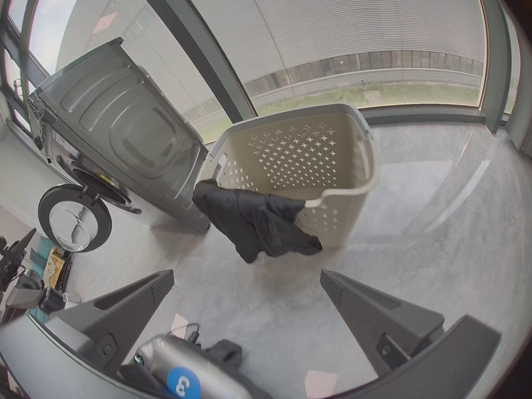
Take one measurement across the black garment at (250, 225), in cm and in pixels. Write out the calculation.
Real size ≈ 25.7 cm
Edges: (206, 215), (319, 242)
Size in the image = √((319 - 206)² + (242 - 215)²) = 116 px
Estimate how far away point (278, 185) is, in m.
0.663
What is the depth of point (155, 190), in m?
0.525
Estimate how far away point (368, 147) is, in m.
0.233
